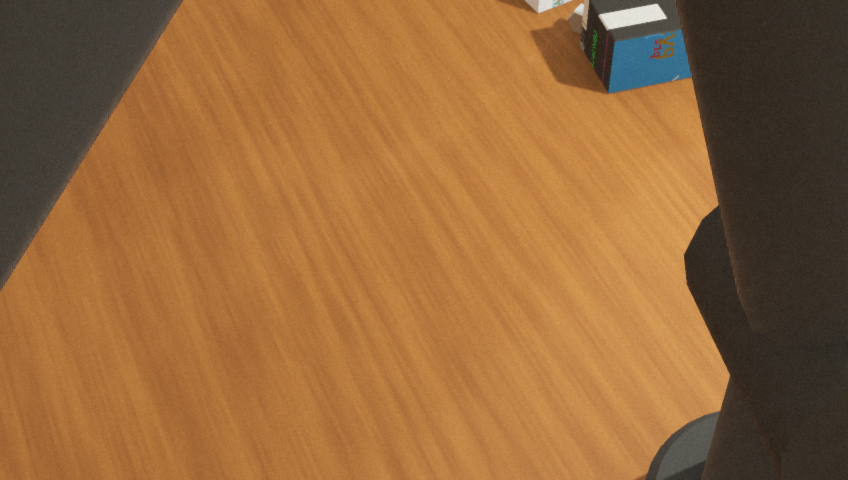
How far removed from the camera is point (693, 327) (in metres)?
0.58

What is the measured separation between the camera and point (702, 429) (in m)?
0.50

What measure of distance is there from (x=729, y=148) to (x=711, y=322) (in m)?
0.11

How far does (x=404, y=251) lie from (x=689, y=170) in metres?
0.16

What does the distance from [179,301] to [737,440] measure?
0.29 meters

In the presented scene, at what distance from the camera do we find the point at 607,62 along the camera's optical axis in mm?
685

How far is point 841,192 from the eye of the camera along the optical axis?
29.9cm

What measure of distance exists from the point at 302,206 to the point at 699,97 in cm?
35.6

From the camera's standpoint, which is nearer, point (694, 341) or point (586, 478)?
point (586, 478)

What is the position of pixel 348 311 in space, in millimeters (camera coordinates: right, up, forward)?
(-36, -34, 590)

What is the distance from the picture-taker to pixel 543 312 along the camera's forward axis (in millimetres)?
587

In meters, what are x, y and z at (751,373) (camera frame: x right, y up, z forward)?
(0.101, -0.041, 0.376)

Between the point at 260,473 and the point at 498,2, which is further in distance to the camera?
the point at 498,2

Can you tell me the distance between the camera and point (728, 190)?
1.056ft

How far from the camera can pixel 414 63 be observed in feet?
2.35

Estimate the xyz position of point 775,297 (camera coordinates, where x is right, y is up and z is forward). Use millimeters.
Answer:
(99, -16, 344)

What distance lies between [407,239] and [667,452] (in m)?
0.19

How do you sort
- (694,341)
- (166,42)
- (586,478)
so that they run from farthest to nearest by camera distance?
(166,42) → (694,341) → (586,478)

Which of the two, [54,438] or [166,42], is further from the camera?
[166,42]

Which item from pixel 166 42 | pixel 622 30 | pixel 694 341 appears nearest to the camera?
pixel 694 341

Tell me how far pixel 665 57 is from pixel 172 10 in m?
0.56

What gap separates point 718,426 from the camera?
44.1 cm

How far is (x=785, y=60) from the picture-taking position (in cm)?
26.6
